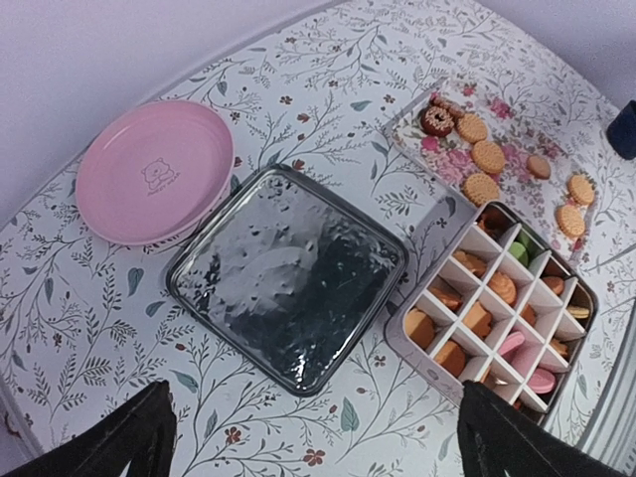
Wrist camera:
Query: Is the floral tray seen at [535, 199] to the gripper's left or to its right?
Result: right
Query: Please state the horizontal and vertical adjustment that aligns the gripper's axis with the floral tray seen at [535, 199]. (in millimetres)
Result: right 289 millimetres, down 36 millimetres
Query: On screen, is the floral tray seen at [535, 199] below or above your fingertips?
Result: above
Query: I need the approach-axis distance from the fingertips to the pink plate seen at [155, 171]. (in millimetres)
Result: 297 millimetres
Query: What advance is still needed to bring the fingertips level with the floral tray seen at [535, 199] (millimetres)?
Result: 304 millimetres
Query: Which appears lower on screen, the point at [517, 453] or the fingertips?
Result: the point at [517, 453]
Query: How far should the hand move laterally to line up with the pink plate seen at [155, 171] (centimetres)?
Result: left 18.9 centimetres
